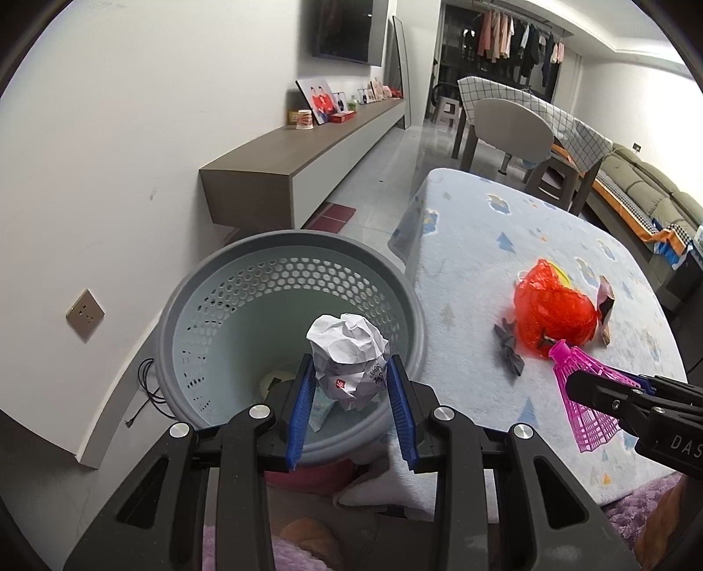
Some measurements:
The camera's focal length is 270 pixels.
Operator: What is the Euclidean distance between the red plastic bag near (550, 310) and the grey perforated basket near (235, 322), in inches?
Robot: 15.7
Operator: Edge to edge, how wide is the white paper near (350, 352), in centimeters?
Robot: 3.3
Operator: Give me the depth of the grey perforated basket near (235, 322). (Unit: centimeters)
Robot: 34.6
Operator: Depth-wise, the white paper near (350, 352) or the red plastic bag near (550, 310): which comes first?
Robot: white paper
